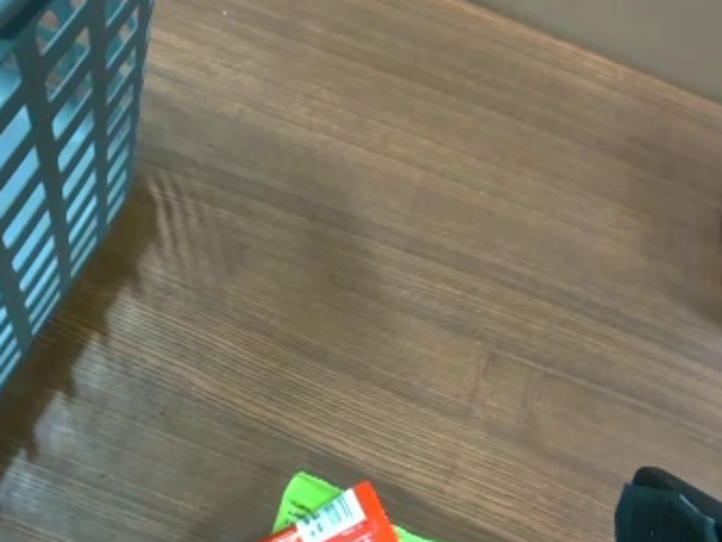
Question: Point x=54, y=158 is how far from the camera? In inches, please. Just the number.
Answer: 9.6

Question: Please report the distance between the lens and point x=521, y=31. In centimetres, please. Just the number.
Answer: 57.2

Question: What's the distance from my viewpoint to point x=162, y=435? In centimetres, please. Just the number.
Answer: 37.6

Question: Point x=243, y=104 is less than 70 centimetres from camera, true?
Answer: yes

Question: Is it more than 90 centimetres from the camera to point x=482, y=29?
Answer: no

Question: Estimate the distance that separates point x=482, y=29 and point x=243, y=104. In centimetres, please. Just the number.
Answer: 20.9

